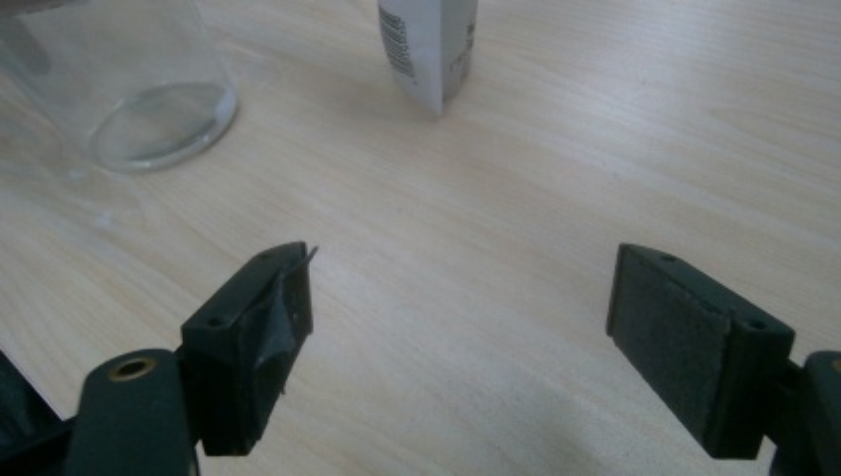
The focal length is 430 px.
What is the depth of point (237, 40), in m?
0.279
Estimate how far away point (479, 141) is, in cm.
20.0
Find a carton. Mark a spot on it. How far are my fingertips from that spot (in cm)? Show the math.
Where the fingertips would meet: pixel (453, 263), depth ~ 11.2 cm
Carton: pixel (431, 48), depth ~ 18.3 cm
Forward = object depth - fingertip depth = 18.3 - 11.2 = 7.1 cm
Right of the fingertips ~ -0.4 cm
Down from the fingertips ~ -8.7 cm
Total distance = sqrt(forward**2 + right**2 + down**2) = sqrt(7.1**2 + (-0.4)**2 + (-8.7)**2) = 11.2 cm
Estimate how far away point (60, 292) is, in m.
0.166
